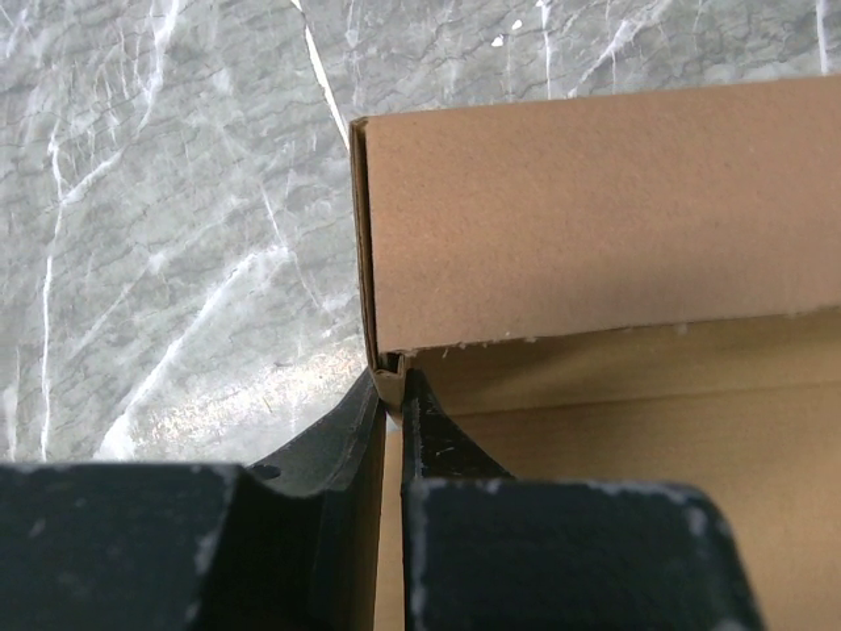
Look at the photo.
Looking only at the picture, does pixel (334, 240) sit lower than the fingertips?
No.
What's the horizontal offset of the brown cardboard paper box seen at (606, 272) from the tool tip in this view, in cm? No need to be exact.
Something like 4 cm to the right.
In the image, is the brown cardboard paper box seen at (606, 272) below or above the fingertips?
The brown cardboard paper box seen at (606, 272) appears above the fingertips in the image.
